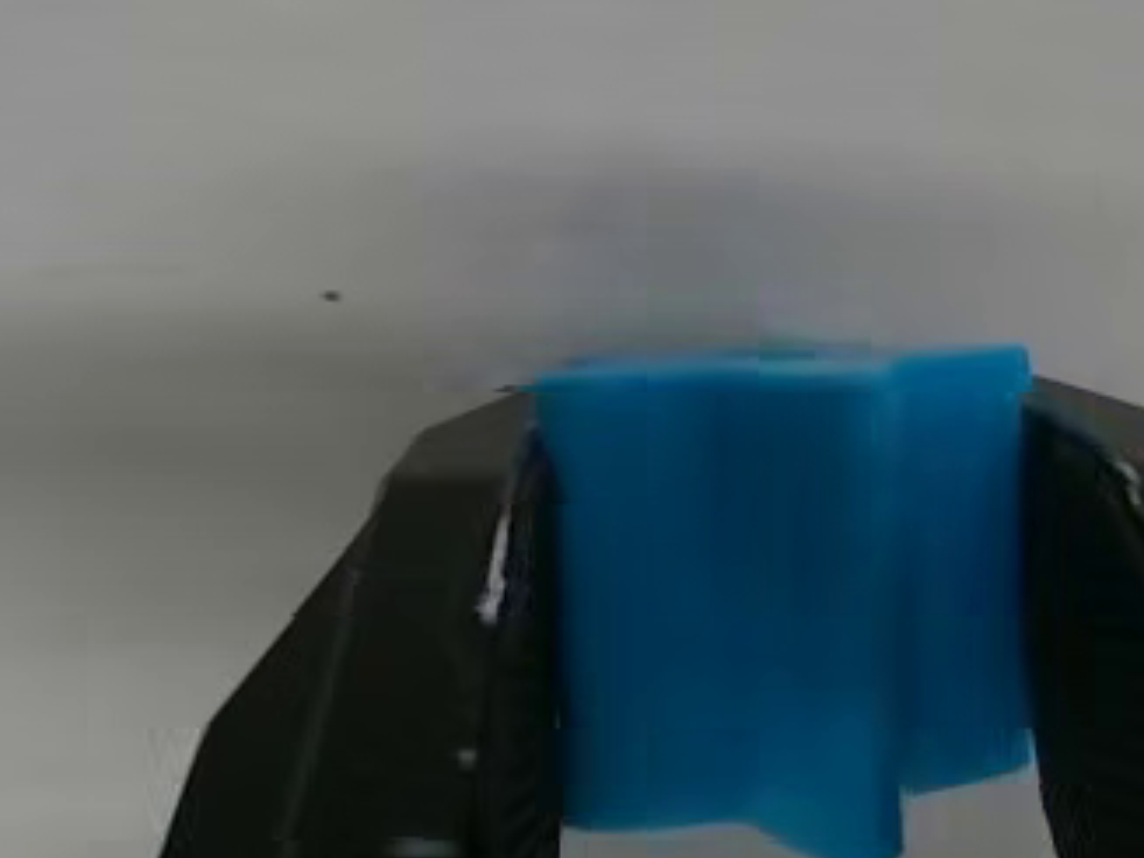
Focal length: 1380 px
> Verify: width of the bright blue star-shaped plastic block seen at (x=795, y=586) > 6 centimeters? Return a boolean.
False
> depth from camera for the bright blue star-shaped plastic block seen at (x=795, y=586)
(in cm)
8.2 centimeters
